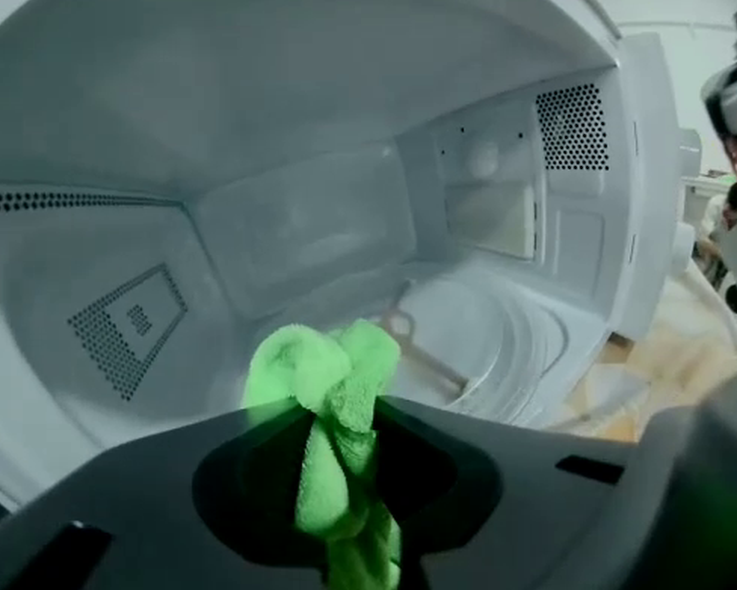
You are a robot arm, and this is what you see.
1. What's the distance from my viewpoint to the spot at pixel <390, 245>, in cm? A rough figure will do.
roughly 33 centimetres
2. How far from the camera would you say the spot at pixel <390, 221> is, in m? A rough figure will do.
roughly 0.31 metres
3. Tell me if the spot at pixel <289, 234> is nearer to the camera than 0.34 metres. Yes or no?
yes
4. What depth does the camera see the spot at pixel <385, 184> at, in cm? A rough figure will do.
roughly 29 centimetres
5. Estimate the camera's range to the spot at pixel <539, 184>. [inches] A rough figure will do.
roughly 6 inches
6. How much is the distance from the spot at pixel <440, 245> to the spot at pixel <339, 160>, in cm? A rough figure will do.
roughly 17 centimetres
